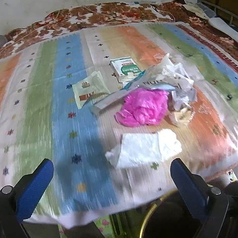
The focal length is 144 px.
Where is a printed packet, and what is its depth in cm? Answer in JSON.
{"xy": [90, 88], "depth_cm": 32.5}
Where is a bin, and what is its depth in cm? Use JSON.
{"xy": [142, 230], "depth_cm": 23.0}
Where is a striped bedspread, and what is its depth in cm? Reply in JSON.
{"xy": [16, 106], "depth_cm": 38.8}
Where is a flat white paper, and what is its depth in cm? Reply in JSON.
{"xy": [145, 146], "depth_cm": 26.4}
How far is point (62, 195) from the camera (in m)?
0.24
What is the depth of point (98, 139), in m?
0.30
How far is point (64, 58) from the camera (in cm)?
52.6
